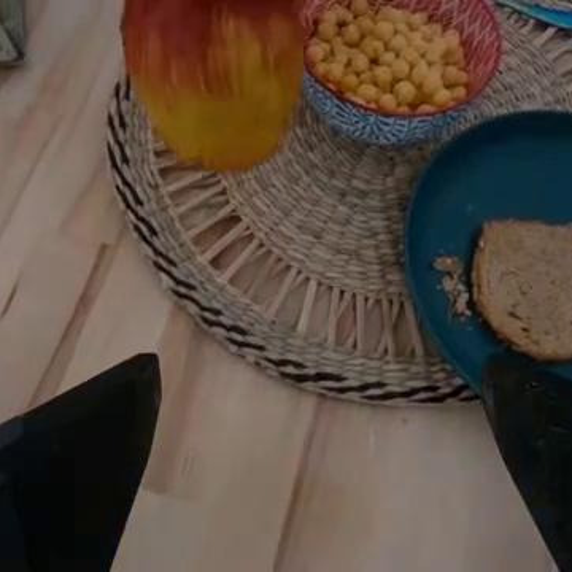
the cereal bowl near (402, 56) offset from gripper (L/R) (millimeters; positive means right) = 58
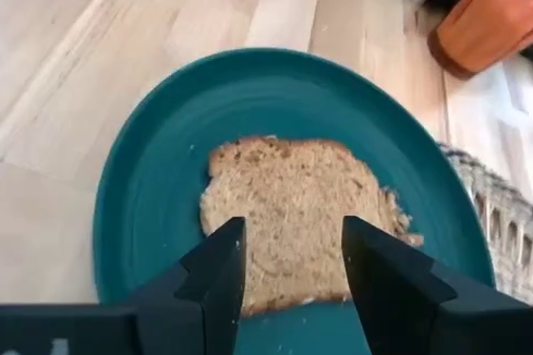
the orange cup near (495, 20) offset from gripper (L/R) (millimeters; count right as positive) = 179
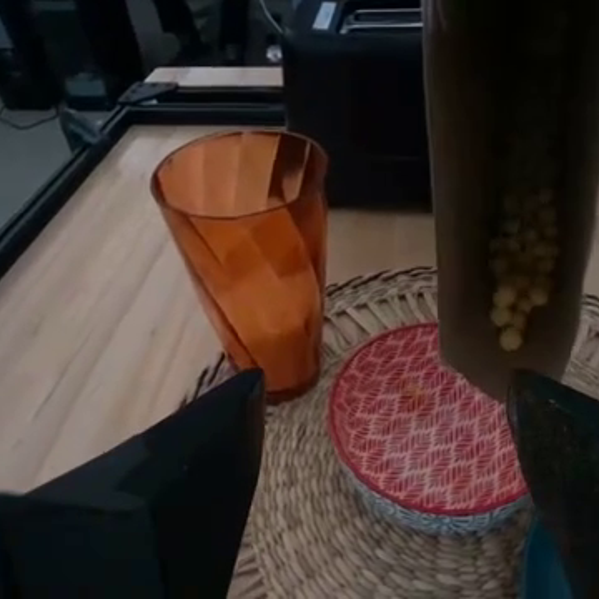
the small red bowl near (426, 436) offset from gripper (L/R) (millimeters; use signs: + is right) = 30
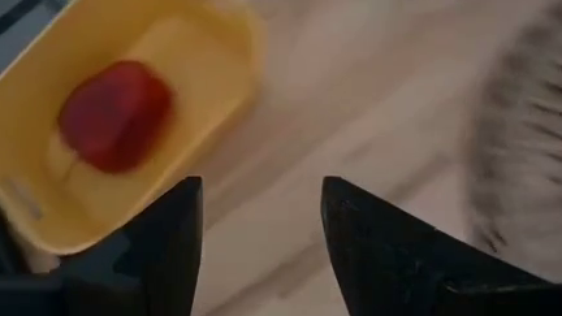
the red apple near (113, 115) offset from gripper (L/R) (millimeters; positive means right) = -87
